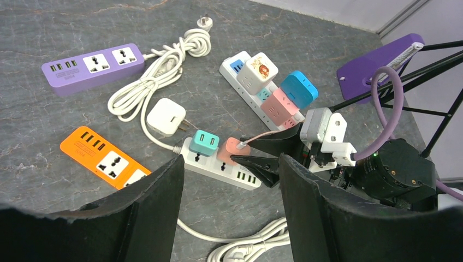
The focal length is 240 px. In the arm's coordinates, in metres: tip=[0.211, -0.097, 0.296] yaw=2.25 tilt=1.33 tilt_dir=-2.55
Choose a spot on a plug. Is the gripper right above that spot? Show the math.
Plug: at (167, 113)
Where the gripper would land: (175, 211)
Error right in the image ≈ -0.034 m
Error up in the image ≈ 0.171 m
Image right, in the arm's axes = (cos(yaw), sin(yaw)) = (cos(2.25), sin(2.25)) = (-0.628, 0.778)
Image up, in the arm's axes = (-sin(yaw), cos(yaw)) = (-0.778, -0.628)
Move = error right × image right + error up × image up = -0.034 × (-0.628, 0.778) + 0.171 × (-0.778, -0.628) = (-0.112, -0.134) m
New position = tip + move = (0.211, -0.097) + (-0.112, -0.134) = (0.099, -0.231) m
Distance to move = √((-0.112)² + (-0.134)²) = 0.175 m
Lined up (within 0.02 m)? 0.175 ≥ 0.02, so no
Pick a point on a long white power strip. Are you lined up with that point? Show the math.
Long white power strip: at (233, 174)
Where the gripper would land: (175, 211)
Error right in the image ≈ 0.093 m
Error up in the image ≈ 0.064 m
Image right, in the arm's axes = (cos(yaw), sin(yaw)) = (cos(2.25), sin(2.25)) = (-0.628, 0.778)
Image up, in the arm's axes = (-sin(yaw), cos(yaw)) = (-0.778, -0.628)
Move = error right × image right + error up × image up = 0.093 × (-0.628, 0.778) + 0.064 × (-0.778, -0.628) = (-0.108, 0.032) m
New position = tip + move = (0.211, -0.097) + (-0.108, 0.032) = (0.103, -0.065) m
Distance to move = √((-0.108)² + 0.032²) = 0.113 m
Lined up (within 0.02 m)? 0.113 ≥ 0.02, so no
